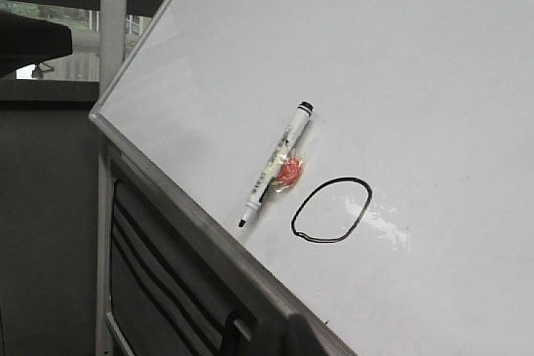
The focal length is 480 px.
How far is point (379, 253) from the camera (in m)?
0.38
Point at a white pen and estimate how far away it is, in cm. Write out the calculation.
Pixel: (296, 126)
Edge pixels: (240, 226), (309, 103)
Span in the image = sqrt((309 - 240)**2 + (226 - 103)**2) = 141 px
True span ~ 13.7 cm
Distance from the camera = focal length * true span / span in the image = 480 * 13.7 / 141 = 46.6 cm
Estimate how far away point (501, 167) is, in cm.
34.5
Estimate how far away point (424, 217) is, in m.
0.37
